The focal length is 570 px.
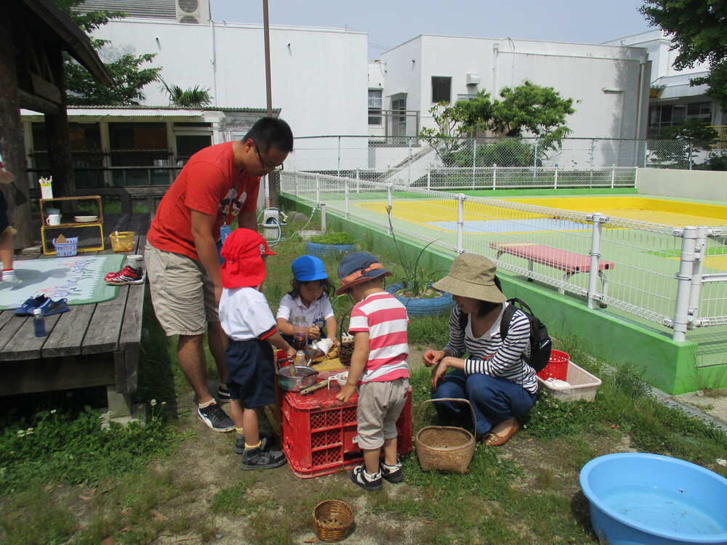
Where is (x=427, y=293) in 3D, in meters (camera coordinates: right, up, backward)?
(0.67, -0.23, -6.00)

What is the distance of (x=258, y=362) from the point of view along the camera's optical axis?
3031mm

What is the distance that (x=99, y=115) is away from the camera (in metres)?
16.1

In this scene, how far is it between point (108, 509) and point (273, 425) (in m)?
1.05

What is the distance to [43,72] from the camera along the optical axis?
323 inches

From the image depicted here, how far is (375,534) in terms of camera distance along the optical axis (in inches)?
102

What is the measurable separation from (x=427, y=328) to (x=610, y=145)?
840 inches

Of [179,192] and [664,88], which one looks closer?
[179,192]

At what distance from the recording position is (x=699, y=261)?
371 centimetres

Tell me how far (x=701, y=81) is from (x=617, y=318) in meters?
22.0

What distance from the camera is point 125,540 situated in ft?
8.30

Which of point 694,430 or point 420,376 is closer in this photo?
point 694,430

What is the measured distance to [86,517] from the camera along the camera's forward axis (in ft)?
8.83

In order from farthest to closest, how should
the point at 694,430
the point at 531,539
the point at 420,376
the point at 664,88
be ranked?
1. the point at 664,88
2. the point at 420,376
3. the point at 694,430
4. the point at 531,539

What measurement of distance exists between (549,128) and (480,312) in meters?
21.6

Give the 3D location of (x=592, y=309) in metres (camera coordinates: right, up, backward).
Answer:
(1.86, -0.30, -4.64)

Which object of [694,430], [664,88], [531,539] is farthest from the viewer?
[664,88]

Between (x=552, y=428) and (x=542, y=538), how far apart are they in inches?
40.4

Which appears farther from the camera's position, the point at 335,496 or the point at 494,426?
the point at 494,426

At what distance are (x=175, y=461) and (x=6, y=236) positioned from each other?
290 centimetres

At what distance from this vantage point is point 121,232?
20.5 ft

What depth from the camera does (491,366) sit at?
3.19 m

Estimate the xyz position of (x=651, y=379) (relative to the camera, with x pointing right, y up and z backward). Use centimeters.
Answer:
(200, -75, -398)
